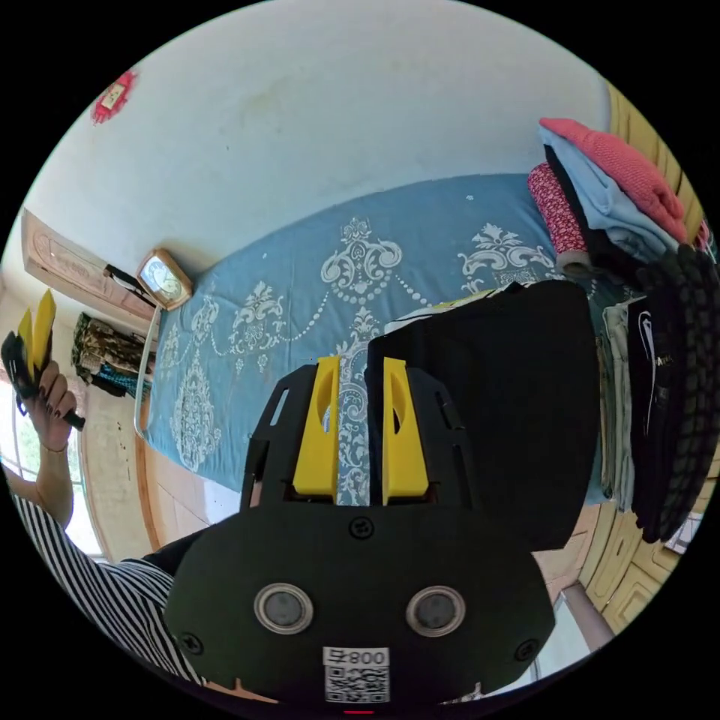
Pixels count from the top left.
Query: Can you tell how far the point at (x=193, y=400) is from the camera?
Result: 70.0 cm
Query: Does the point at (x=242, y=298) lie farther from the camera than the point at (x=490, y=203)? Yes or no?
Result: yes
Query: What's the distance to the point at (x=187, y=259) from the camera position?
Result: 81.5 cm
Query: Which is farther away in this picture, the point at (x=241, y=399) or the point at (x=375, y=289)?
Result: the point at (x=241, y=399)
